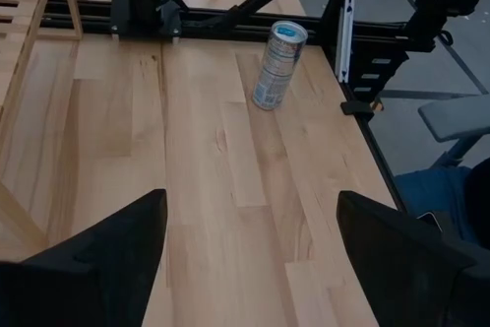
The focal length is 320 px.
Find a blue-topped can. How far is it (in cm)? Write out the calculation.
Pixel: (280, 63)
Edges: (268, 110), (292, 22)
Size in the image = sqrt((292 - 268)^2 + (110 - 22)^2) = 91 px
Physical size: about 14.1 cm
Distance = focal length * physical size / size in the image = 320 * 14.1 / 91 = 49.6 cm
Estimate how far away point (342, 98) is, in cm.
59.4
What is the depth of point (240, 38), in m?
0.635
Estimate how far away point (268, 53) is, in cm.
46.6
